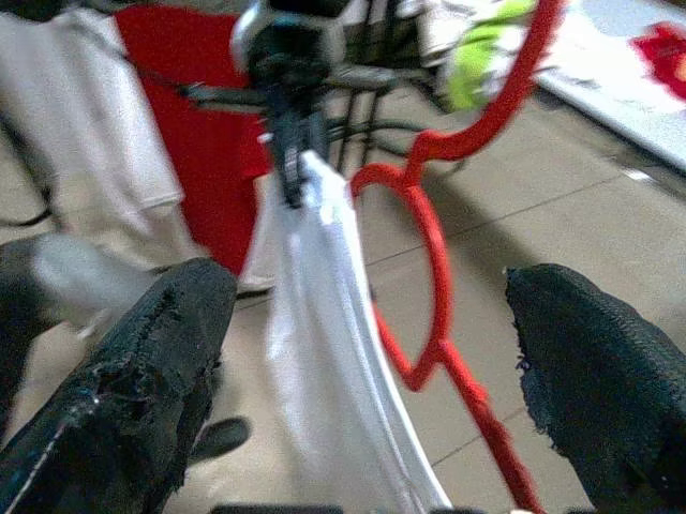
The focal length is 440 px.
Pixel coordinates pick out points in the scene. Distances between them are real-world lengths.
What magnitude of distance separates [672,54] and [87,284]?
945 mm

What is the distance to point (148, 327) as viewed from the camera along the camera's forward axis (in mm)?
69

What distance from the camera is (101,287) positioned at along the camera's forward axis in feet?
1.412

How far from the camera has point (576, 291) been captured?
7.9 centimetres

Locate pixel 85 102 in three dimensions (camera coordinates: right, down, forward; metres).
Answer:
(-0.460, -0.264, 0.766)

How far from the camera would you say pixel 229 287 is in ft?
0.326

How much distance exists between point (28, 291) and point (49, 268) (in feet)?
0.092

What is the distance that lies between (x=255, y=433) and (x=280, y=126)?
0.853m

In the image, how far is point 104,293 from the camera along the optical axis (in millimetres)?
431

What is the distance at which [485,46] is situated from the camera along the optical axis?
2.378ft

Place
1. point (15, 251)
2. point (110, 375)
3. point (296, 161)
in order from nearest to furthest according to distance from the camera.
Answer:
point (110, 375) → point (296, 161) → point (15, 251)

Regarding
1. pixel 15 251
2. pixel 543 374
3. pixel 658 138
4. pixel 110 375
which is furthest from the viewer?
pixel 658 138

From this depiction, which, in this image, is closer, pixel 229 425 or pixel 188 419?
pixel 188 419

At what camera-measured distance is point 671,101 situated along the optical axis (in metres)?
0.681

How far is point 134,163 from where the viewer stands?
2.572ft

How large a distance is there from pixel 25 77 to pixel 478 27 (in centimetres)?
82.2

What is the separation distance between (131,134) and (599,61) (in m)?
0.788

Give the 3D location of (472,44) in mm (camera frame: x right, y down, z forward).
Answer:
(220, -352, 733)

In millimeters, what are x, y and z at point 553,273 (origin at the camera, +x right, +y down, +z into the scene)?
(43, 5, 87)

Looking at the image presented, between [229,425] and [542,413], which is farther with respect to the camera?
[229,425]

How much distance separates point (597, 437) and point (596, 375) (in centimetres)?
1.1

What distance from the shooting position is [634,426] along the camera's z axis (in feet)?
0.204

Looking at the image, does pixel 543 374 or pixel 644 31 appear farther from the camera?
pixel 644 31
